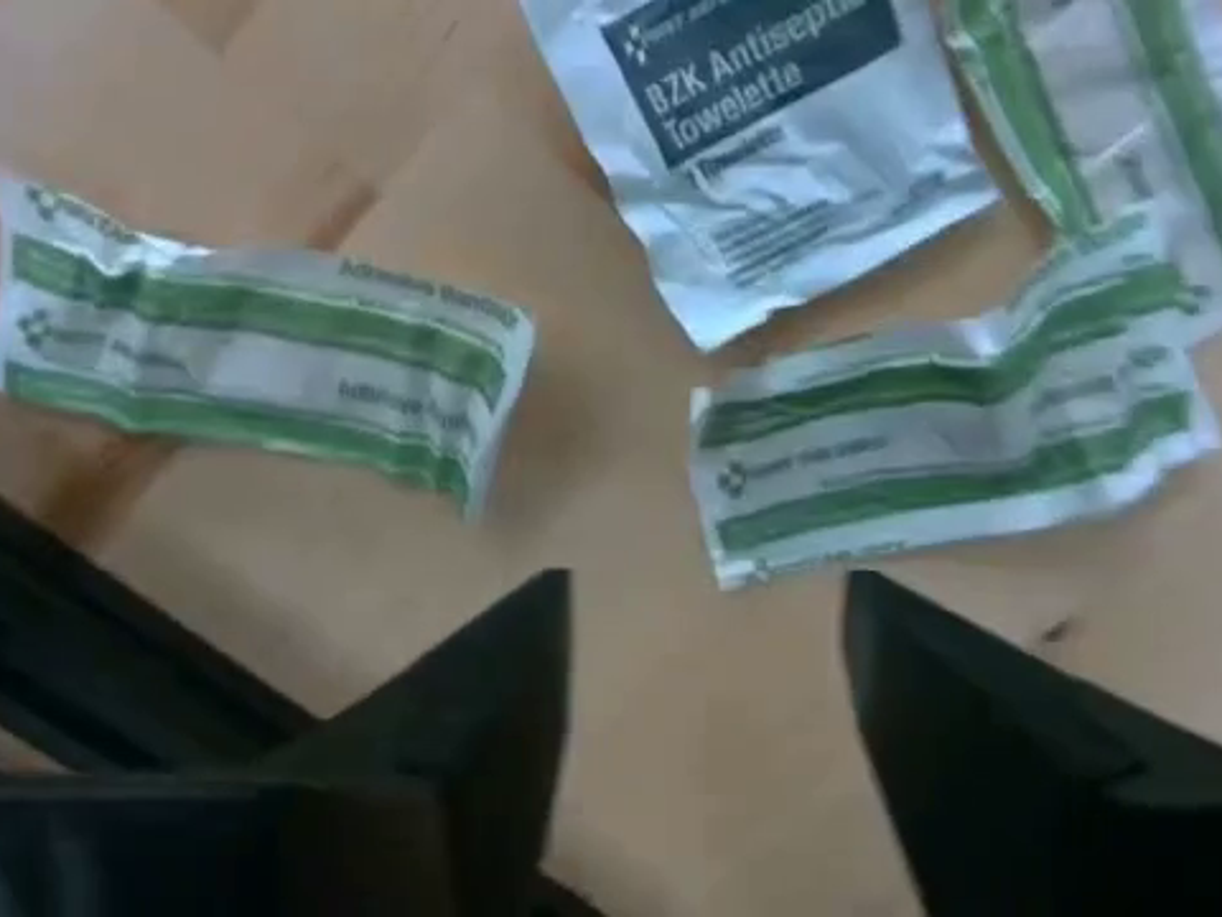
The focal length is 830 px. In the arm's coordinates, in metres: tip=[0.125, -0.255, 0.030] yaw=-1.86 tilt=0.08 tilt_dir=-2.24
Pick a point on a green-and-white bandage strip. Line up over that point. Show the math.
Green-and-white bandage strip: pixel (309, 355)
Spot straight below the gripper: (680, 525)
Error right in the picture ≈ -0.056 m
Error up in the picture ≈ 0.027 m
Picture right, in the arm's axes = (cos(yaw), sin(yaw)) = (cos(-1.86), sin(-1.86)) = (-0.285, -0.958)
Picture up, in the arm's axes = (-sin(yaw), cos(yaw)) = (0.958, -0.285)
Move = error right × picture right + error up × picture up = -0.056 × (-0.285, -0.958) + 0.027 × (0.958, -0.285) = (0.042, 0.046) m
Target = tip + move = (0.125, -0.255) + (0.042, 0.046) = (0.167, -0.209) m
Length of the move = √(0.042² + 0.046²) = 0.062 m
Lined up before the move (within 0.02 m)? 0.062 ≥ 0.02, so no
